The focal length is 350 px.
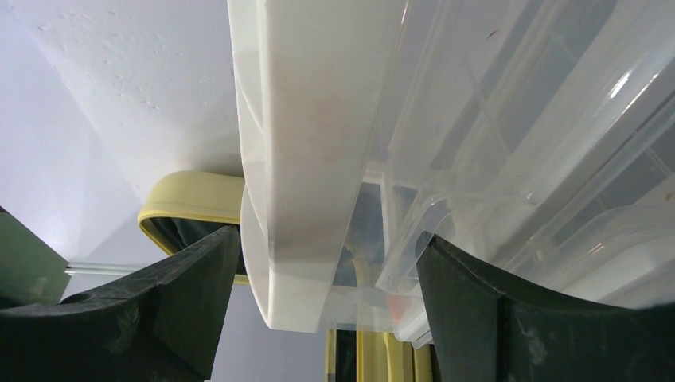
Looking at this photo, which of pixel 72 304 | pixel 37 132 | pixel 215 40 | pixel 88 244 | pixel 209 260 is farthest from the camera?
pixel 88 244

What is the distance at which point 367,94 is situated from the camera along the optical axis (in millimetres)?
82

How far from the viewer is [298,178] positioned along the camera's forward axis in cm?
10.2

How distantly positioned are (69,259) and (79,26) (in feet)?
2.807

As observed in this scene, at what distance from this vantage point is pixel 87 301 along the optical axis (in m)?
0.070

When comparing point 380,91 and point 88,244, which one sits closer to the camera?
point 380,91

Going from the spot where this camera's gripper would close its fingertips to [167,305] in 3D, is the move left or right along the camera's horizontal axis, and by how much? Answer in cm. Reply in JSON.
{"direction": "left", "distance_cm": 3.8}

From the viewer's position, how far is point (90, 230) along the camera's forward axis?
842 mm

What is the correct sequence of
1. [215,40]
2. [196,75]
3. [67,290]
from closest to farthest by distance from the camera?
[215,40] → [196,75] → [67,290]

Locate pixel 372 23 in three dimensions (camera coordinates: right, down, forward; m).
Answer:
(0.008, -0.035, 0.070)

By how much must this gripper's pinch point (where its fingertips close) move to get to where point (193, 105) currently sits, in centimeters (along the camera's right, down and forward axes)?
(-20.1, -15.0, 35.2)

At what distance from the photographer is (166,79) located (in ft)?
1.512

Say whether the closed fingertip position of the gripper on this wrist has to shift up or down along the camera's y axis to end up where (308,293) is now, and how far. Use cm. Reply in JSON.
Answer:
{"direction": "down", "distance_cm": 2.6}

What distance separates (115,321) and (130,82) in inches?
19.62

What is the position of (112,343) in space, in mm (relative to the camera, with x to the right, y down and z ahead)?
(-41, 28, 64)

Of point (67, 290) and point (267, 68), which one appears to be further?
point (67, 290)

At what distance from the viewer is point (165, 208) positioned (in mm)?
538

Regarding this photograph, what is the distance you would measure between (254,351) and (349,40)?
113.7 centimetres

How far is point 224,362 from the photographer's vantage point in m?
1.031

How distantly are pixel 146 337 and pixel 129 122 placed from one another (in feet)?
1.807

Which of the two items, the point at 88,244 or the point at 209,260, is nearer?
the point at 209,260

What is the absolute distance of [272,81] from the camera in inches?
3.10

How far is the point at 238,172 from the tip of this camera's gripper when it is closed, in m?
0.524

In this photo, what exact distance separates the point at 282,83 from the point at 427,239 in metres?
0.083

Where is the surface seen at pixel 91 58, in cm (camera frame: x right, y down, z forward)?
(-30.9, -17.5, 43.5)

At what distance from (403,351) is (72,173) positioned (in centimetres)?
67.2

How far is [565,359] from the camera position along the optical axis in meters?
0.056
